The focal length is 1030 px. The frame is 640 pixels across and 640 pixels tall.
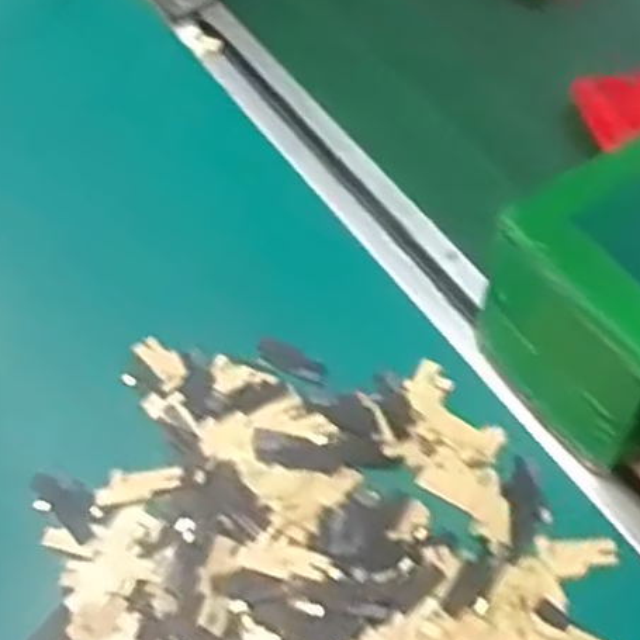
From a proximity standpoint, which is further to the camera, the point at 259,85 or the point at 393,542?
the point at 259,85

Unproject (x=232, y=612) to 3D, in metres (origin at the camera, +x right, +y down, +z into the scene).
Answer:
(-0.038, 0.125, 0.449)

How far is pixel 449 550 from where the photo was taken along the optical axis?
0.466 metres

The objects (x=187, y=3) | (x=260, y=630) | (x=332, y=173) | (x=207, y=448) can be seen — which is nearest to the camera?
(x=260, y=630)

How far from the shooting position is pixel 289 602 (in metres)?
0.449

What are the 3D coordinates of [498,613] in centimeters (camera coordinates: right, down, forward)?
(7.6, 12.5, 45.4)

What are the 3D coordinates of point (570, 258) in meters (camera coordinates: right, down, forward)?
(0.103, -0.026, 0.432)

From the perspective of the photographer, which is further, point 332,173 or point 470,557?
point 332,173

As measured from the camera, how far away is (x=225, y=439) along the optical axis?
0.495 metres

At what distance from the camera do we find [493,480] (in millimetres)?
486

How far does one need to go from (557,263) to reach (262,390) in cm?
16.0

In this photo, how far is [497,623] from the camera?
451mm

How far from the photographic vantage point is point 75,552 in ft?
1.533

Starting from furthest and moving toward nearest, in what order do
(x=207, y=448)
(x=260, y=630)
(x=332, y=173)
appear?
(x=332, y=173)
(x=207, y=448)
(x=260, y=630)

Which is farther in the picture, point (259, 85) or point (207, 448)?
point (259, 85)

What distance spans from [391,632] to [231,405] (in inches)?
5.12

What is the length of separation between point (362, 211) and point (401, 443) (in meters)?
0.145

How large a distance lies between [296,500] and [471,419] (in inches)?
3.72

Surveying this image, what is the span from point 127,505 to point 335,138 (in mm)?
260

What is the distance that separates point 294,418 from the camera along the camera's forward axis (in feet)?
1.634

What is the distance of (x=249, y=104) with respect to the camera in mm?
612

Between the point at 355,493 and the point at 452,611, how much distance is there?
0.216ft

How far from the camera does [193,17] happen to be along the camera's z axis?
65.7 centimetres
